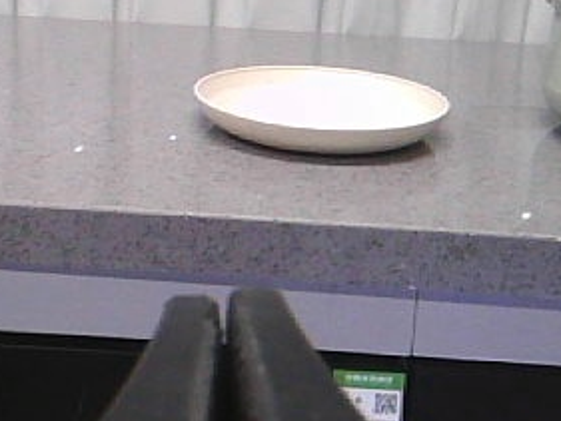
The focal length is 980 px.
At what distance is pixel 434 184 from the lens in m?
0.663

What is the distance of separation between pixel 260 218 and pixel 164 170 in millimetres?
99

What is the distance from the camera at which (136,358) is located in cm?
62.7

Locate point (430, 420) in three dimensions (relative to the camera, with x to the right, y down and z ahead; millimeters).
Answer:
(93, 130, 644)

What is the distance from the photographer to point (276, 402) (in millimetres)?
92

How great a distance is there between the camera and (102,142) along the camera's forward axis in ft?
2.320

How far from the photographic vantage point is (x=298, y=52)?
3.484 ft

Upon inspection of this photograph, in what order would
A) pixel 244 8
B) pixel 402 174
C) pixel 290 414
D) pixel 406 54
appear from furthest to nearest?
pixel 244 8 > pixel 406 54 > pixel 402 174 > pixel 290 414

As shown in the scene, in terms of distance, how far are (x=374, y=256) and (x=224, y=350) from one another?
0.492 m

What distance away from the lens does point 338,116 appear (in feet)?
2.584

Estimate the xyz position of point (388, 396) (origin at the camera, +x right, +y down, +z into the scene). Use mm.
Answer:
(67, 115, 638)

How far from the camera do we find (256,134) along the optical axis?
0.698 metres

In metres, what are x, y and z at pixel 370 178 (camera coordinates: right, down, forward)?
(0.060, -0.021, 0.668)

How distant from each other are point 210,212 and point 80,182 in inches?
3.71

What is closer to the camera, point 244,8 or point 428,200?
point 428,200

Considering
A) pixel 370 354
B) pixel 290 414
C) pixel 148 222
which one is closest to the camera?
pixel 290 414

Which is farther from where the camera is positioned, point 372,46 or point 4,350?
point 372,46

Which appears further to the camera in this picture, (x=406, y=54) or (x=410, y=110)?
(x=406, y=54)

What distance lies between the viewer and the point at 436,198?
63.8 centimetres

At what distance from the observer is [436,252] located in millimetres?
592

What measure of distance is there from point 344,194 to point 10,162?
224 millimetres

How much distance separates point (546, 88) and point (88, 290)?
1.340 ft

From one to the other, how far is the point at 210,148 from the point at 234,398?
2.013 ft
